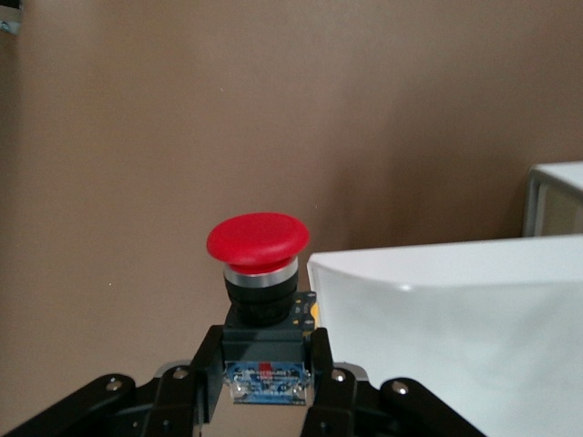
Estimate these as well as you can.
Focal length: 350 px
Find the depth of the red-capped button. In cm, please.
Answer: About 12.6 cm
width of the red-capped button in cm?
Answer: About 3.7 cm
